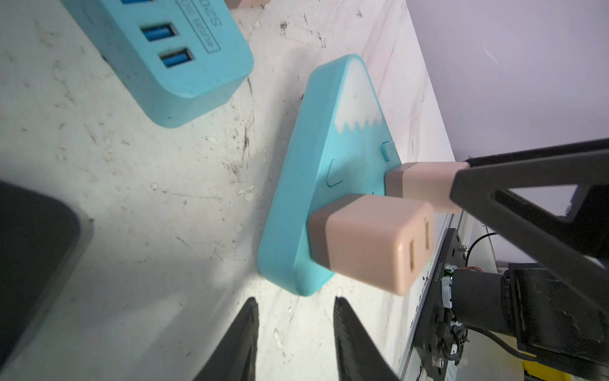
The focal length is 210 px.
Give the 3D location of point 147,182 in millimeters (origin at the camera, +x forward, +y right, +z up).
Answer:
(95, -71, 3)

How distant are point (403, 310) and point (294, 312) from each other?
0.150 metres

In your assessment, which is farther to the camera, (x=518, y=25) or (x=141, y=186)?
(x=518, y=25)

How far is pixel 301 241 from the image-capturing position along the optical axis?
105 millimetres

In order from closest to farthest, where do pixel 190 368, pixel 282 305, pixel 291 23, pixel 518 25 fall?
pixel 190 368 < pixel 282 305 < pixel 291 23 < pixel 518 25

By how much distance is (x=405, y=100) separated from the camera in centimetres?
30.7

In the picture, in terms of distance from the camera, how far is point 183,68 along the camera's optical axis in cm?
8.2

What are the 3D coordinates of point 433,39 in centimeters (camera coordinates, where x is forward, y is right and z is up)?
(40.9, 24.5, 26.8)

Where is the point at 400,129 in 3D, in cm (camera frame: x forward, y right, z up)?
(28.4, 12.6, 7.5)

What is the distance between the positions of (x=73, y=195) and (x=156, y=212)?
0.090ft

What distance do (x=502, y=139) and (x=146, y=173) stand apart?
597 millimetres

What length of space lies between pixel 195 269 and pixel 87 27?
0.104 meters

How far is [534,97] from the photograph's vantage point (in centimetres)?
38.9

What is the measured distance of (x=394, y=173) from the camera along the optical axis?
0.160 metres

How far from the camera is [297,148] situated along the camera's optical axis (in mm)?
125

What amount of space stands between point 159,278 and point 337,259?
0.079 meters

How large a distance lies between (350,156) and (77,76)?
0.427ft

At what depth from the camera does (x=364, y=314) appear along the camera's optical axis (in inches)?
7.31

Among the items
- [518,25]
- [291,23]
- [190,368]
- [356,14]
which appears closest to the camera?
[190,368]

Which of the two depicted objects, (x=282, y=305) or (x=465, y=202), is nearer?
(x=465, y=202)

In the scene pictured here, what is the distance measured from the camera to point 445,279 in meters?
0.284

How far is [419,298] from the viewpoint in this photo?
0.259 m

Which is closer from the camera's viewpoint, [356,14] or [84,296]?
[84,296]
